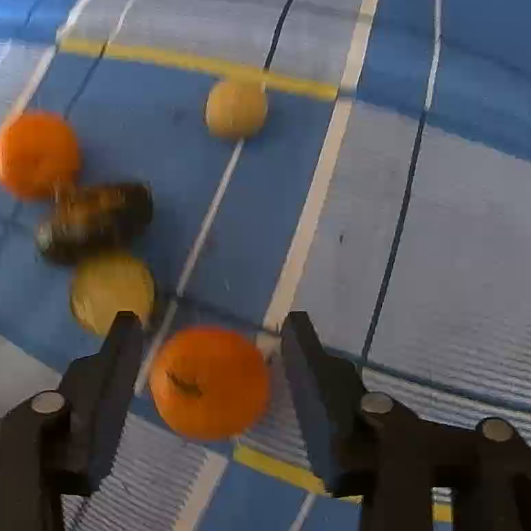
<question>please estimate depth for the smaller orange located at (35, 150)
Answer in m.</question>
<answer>I'd estimate 0.169m.</answer>
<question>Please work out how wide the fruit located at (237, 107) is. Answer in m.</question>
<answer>Close to 0.026m.</answer>
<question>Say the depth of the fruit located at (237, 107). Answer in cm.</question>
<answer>Close to 17.3cm.</answer>
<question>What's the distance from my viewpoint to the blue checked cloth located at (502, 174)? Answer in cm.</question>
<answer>15.2cm or so.</answer>
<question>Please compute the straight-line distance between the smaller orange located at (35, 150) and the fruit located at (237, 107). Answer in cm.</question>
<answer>8.9cm</answer>
